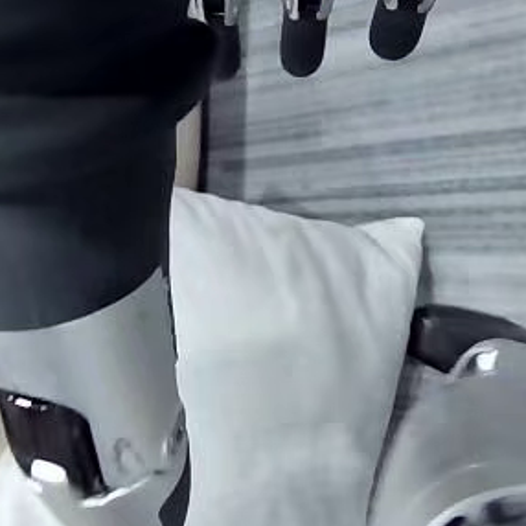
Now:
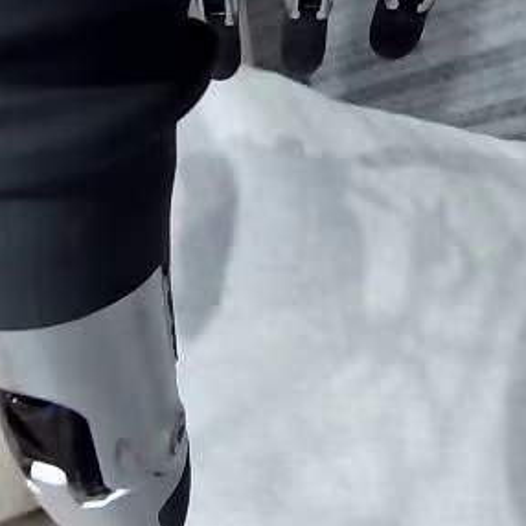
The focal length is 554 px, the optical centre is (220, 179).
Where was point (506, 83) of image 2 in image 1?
[347, 188]
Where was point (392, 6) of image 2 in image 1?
on the gripper
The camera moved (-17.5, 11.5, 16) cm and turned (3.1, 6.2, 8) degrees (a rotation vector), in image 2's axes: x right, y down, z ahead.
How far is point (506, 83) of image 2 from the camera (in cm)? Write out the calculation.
In image 1: (347, 188)
Lens distortion: small
Corrected for the turn = (347, 188) rotated by (-3.1, -6.2, -8) degrees = (288, 204)
Disparity in x = 288 - 506 = -218 px
Pixels from centre = 288 - 220 = 68 px
Depth = (focal length * move right - pixels from centre * move ahead) / disparity = (554 * (-17.5) - 68 * 16) / (-218) = (-9695 - 1088) / (-218) = -10783 / (-218) = 49.5 cm
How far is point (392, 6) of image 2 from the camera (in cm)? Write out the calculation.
In image 1: it moves with the camera, so can't triangulate
Depth: about 17.5 cm
